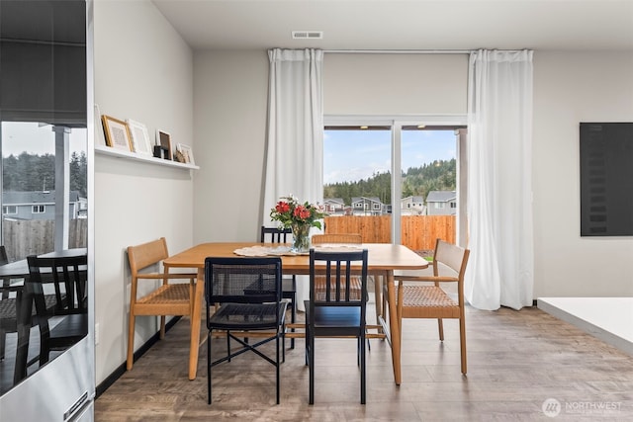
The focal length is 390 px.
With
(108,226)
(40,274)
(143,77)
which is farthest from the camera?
(143,77)

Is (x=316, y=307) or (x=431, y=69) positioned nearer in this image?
(x=316, y=307)

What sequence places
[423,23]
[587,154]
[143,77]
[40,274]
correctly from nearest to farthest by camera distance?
1. [40,274]
2. [143,77]
3. [423,23]
4. [587,154]

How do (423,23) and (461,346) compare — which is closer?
(461,346)

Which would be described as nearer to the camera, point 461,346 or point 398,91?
point 461,346

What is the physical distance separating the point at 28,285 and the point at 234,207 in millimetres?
3581

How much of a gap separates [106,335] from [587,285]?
473 centimetres

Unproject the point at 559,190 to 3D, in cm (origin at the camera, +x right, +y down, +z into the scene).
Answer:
(268, -23, 426)

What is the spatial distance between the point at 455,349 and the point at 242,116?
10.2ft

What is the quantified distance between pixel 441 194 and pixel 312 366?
2879 millimetres

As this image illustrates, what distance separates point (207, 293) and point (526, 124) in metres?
3.75

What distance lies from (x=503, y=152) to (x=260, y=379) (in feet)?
11.1

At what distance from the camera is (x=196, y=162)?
13.9ft

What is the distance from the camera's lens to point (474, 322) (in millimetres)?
3742

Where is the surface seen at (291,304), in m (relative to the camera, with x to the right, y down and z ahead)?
(-0.22, 0.83, 3.41)

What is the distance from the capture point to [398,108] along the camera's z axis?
427cm

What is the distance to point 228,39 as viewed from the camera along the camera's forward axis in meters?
3.90

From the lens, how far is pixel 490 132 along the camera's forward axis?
4191 millimetres

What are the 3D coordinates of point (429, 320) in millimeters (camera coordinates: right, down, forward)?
(1105, 1071, 3771)

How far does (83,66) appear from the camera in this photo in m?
0.86

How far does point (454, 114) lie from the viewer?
4.27 m

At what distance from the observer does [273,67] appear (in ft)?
13.6

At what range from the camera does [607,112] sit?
4.27m
